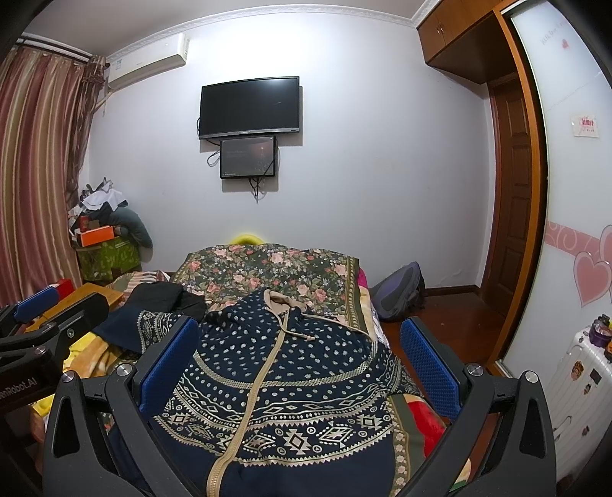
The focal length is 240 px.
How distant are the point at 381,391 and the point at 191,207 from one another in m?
1.72

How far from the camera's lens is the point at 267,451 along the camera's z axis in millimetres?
202

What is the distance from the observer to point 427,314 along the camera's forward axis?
5.142 feet

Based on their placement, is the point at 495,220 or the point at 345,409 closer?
the point at 345,409

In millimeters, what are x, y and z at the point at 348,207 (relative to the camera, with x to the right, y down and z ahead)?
(357, -340, 1645)

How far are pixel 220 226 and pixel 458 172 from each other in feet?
6.49

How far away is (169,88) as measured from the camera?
4.394 feet

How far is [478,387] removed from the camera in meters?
0.06

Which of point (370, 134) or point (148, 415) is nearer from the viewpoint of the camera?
point (148, 415)

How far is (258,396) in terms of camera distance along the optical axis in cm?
30.7

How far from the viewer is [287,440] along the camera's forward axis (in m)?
0.23

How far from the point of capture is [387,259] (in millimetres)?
1764

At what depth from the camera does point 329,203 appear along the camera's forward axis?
5.372ft

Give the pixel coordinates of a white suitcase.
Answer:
[581, 379]

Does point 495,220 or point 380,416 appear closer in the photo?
point 380,416

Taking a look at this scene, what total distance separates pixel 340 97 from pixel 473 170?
1286 millimetres

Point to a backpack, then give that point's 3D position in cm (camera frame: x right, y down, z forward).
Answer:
[398,294], at (68.0, 27.6, 148.9)

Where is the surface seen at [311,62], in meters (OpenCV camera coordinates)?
(0.096, -1.406, 1.309)

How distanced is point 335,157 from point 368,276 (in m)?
0.94
